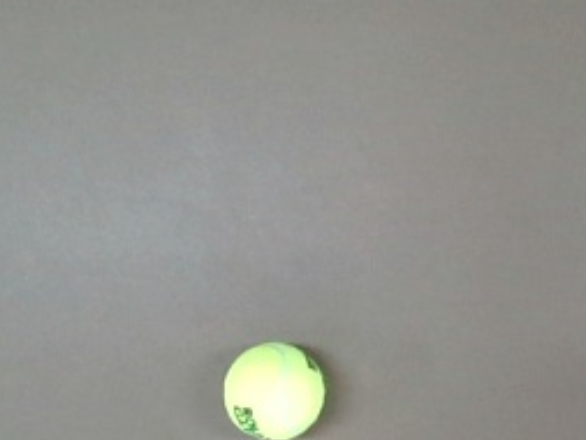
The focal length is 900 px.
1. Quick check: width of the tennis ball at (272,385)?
Approximately 6.4 centimeters.
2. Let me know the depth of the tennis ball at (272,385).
The depth is 59.2 centimeters.
